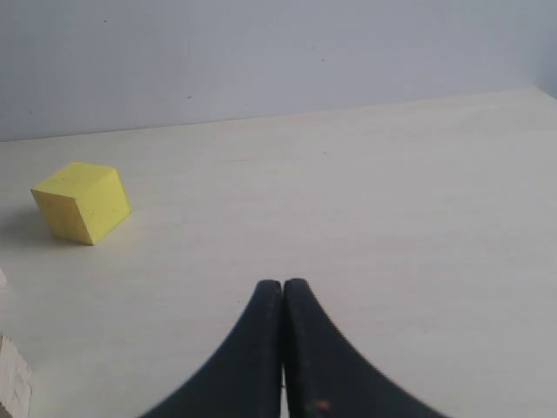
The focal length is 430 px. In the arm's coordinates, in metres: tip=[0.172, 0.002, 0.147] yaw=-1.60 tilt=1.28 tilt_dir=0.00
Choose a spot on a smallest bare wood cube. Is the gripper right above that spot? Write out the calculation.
Smallest bare wood cube: at (14, 370)
Spot straight below the gripper: below the picture
Gap right in the picture ~ -0.192 m
Gap up in the picture ~ 0.086 m
Picture right, in the arm's axes = (cos(yaw), sin(yaw)) = (cos(-1.60), sin(-1.60)) = (-0.029, -1.000)
Picture up, in the arm's axes = (-sin(yaw), cos(yaw)) = (1.000, -0.029)
Move = gap right * picture right + gap up * picture up = -0.192 * (-0.029, -1.000) + 0.086 * (1.000, -0.029) = (0.092, 0.190) m
Goal = tip + move = (0.172, 0.002) + (0.092, 0.190) = (0.264, 0.192) m
Distance to move = sqrt(0.092**2 + 0.190**2) = 0.211 m
Lined up (within 0.02 m)? 0.211 >= 0.02, so no
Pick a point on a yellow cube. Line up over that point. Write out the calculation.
Yellow cube: at (82, 200)
Spot straight below the gripper: below the picture
Gap right in the picture ~ -0.202 m
Gap up in the picture ~ 0.257 m
Picture right, in the arm's axes = (cos(yaw), sin(yaw)) = (cos(-1.60), sin(-1.60)) = (-0.029, -1.000)
Picture up, in the arm's axes = (-sin(yaw), cos(yaw)) = (1.000, -0.029)
Move = gap right * picture right + gap up * picture up = -0.202 * (-0.029, -1.000) + 0.257 * (1.000, -0.029) = (0.263, 0.195) m
Goal = tip + move = (0.172, 0.002) + (0.263, 0.195) = (0.435, 0.197) m
Distance to move = sqrt(0.263**2 + 0.195**2) = 0.327 m
Lined up already (within 0.02 m)? 0.327 >= 0.02, so no
